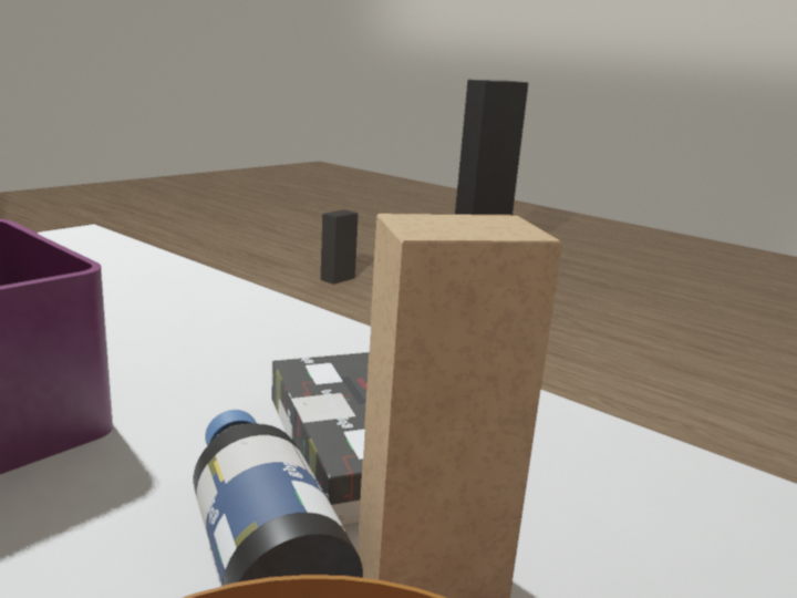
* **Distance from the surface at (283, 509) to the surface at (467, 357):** 10.2 centimeters
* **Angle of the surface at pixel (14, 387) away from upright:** 0 degrees
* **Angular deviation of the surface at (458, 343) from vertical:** 0 degrees
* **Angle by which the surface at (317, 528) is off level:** 17 degrees
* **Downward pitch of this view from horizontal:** 19 degrees
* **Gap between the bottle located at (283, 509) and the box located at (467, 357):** 0.5 centimeters
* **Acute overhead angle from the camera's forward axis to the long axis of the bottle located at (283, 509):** 26 degrees
